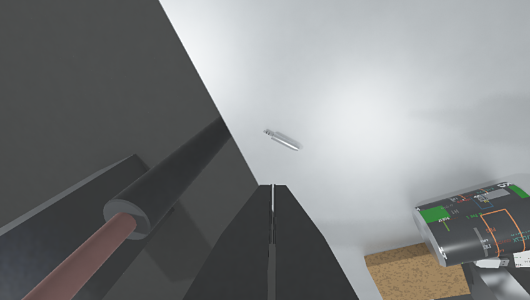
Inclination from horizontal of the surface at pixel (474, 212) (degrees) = 65
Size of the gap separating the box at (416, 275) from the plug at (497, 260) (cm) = 2.1
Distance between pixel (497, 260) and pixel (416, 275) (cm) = 10.9
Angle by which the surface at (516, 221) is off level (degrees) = 37
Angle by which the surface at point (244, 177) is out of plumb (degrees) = 90
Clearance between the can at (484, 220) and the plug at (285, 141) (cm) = 17.0
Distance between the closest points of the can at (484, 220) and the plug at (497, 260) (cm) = 6.3
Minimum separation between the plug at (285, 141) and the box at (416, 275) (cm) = 21.5
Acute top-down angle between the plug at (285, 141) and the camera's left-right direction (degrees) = 26
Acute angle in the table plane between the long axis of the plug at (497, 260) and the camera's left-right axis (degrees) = 8
